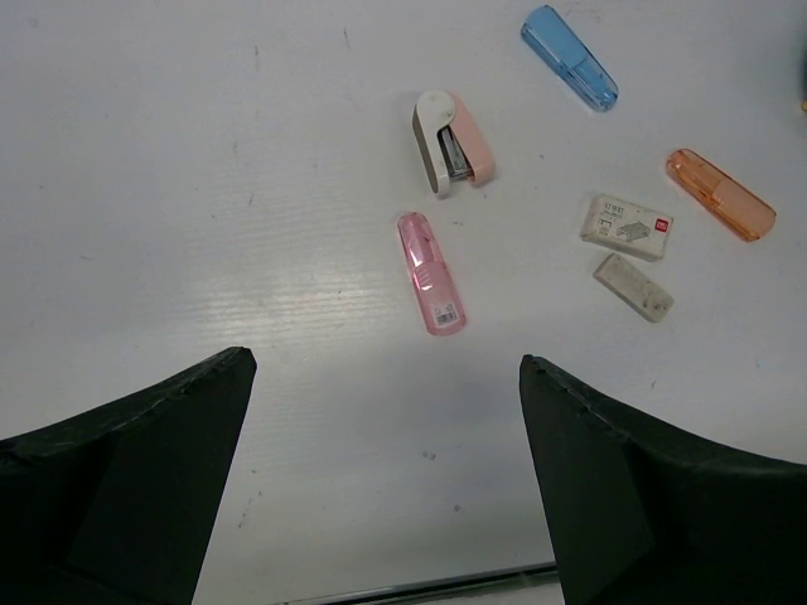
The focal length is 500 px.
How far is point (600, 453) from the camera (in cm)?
8.8
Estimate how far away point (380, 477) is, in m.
0.332
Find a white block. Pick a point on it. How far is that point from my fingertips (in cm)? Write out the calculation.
Where the fingertips would meet: at (383, 362), depth ≈ 14.9 cm
White block: at (621, 226), depth ≈ 33.4 cm
Ahead = object depth - fingertip depth = 33.4 - 14.9 = 18.5 cm
Right of the fingertips ≈ 15.3 cm
Down from the fingertips ≈ -7.1 cm
Straight-line distance = √(ahead² + right² + down²) = √(18.5² + 15.3² + (-7.1)²) = 25.0 cm
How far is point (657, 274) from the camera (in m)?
0.349
